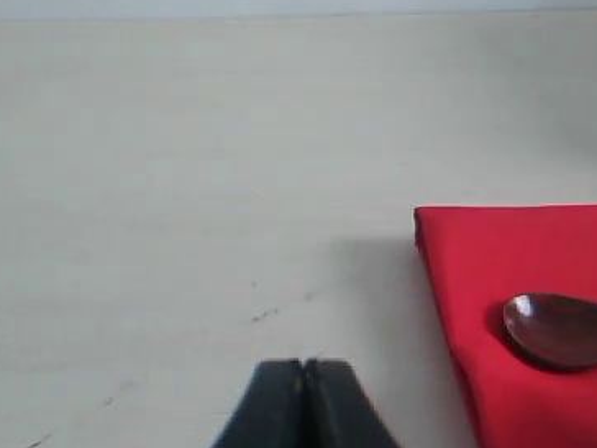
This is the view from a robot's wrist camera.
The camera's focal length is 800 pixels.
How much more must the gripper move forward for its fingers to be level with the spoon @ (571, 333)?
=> 207 mm
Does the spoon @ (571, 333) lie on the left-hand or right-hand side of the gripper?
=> right
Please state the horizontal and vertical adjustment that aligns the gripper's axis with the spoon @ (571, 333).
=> 115 mm right, 104 mm down
